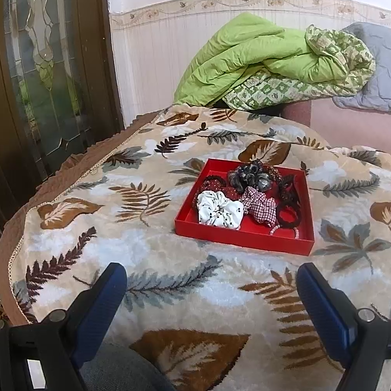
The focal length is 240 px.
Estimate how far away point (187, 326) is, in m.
0.280
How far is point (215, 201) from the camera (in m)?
0.420
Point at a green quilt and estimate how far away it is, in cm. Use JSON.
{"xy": [265, 60], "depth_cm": 73.6}
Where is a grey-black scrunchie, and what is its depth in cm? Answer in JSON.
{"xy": [249, 175], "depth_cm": 49.6}
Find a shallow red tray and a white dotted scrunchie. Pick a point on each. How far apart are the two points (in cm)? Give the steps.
Shallow red tray: pixel (238, 238), depth ≈ 39.3 cm
White dotted scrunchie: pixel (218, 212), depth ≈ 39.8 cm
Difference in the image plane ≈ 5.4 cm
Depth difference = 39.8 − 39.3 = 0.5 cm
Total distance = √(difference in the image plane² + depth difference²) = √(5.4² + 0.5²) = 5.4 cm
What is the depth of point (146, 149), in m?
0.699
